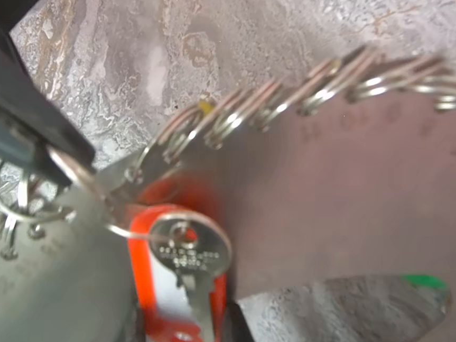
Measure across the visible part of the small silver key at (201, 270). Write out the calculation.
Physical size ≈ 1.4 cm
Edge pixels: (177, 284), (231, 254)
Size in pixels = √((231 − 177)² + (284 − 254)²) = 62 px
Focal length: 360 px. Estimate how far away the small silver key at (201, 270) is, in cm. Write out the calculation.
Depth = focal length × physical size ÷ size in pixels = 360 × 1.4 ÷ 62 = 8.1 cm
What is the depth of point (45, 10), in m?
0.249
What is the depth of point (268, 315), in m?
0.140
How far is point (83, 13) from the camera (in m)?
0.233
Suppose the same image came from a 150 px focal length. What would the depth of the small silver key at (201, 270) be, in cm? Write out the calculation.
Depth = focal length × physical size ÷ size in pixels = 150 × 1.4 ÷ 62 = 3.4 cm
